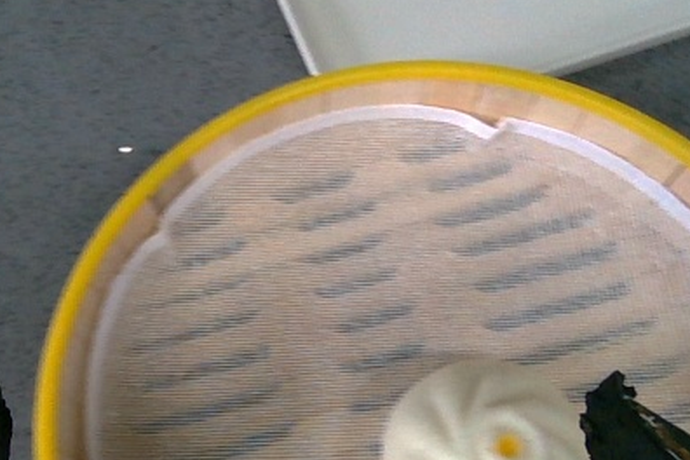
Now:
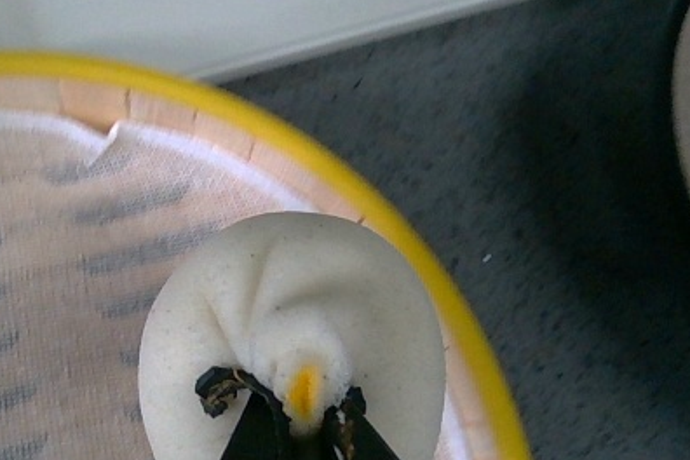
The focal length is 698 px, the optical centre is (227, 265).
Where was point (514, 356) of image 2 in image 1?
out of view
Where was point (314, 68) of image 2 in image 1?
[597, 74]
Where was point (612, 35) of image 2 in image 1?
out of view
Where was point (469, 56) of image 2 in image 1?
out of view
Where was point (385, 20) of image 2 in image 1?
[660, 28]
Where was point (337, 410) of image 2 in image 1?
on the gripper
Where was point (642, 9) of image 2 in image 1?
out of view
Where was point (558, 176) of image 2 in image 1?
out of view
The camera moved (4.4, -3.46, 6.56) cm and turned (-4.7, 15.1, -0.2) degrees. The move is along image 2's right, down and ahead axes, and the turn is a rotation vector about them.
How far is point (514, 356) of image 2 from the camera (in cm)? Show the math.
In image 1: out of view, so can't triangulate
Depth: about 21.1 cm
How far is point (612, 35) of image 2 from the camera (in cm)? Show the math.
In image 1: out of view, so can't triangulate
Depth: about 26.0 cm
